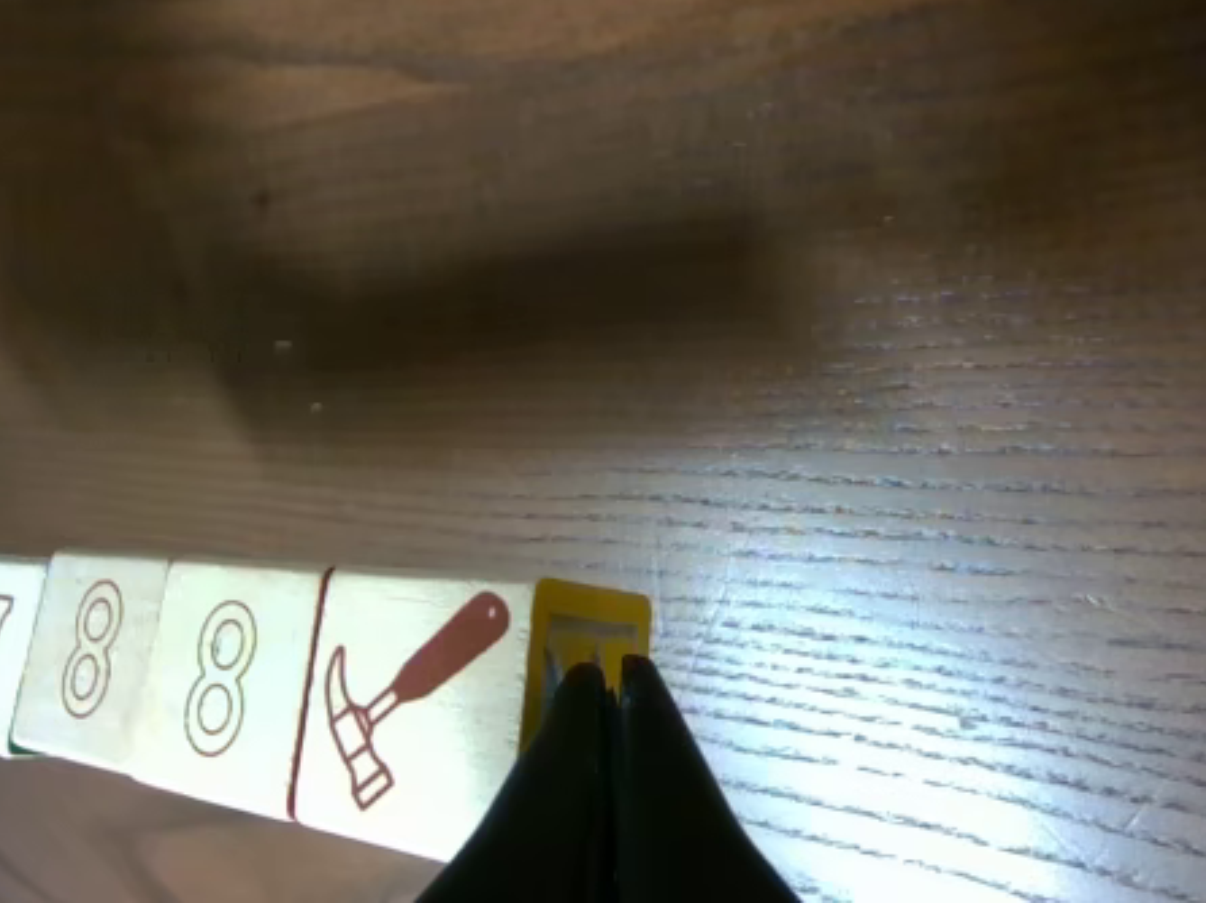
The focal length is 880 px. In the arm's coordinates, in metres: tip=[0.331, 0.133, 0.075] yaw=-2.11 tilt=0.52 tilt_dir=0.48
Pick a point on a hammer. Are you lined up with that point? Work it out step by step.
Hammer: at (471, 631)
Spot straight below the gripper: (779, 530)
Error right in the image ≈ -0.017 m
Error up in the image ≈ 0.006 m (measured in the arm's xy plane; from this camera angle, the point appears below the landing spot)
Image right, in the arm's axes = (cos(yaw), sin(yaw)) = (cos(-2.11), sin(-2.11)) = (-0.513, -0.858)
Image up, in the arm's axes = (-sin(yaw), cos(yaw)) = (0.858, -0.513)
Move = error right × image right + error up × image up = -0.017 × (-0.513, -0.858) + 0.006 × (0.858, -0.513) = (0.014, 0.012) m
Target = tip + move = (0.331, 0.133) + (0.014, 0.012) = (0.345, 0.145) m
Length of the move = √(0.014² + 0.012²) = 0.018 m
Lined up (within 0.02 m)? 0.018 < 0.02, so yes
